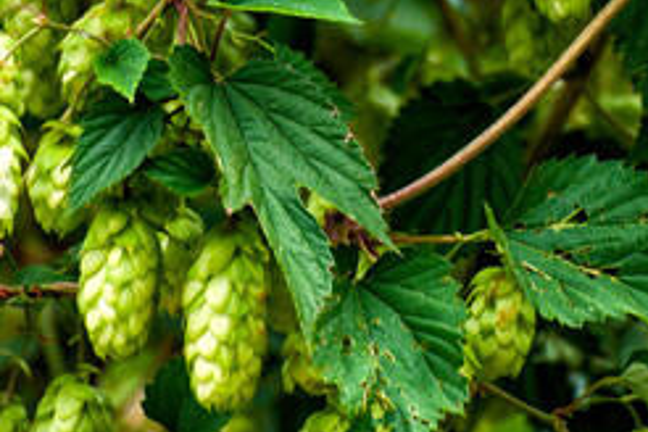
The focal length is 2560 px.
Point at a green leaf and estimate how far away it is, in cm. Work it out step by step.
Location: (283, 159)
Endpoints: (188, 48), (327, 296)
Size in the image = sqrt((327 - 188)^2 + (296 - 48)^2) = 284 px
Actual size ≈ 6.6 cm
Distance = focal length * actual size / size in the image = 2560 * 6.6 / 284 = 59.5 cm
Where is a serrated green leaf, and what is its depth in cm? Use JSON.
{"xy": [396, 343], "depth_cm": 60.5}
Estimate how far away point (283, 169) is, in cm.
59.5
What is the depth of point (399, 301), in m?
0.612
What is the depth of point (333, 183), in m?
0.596
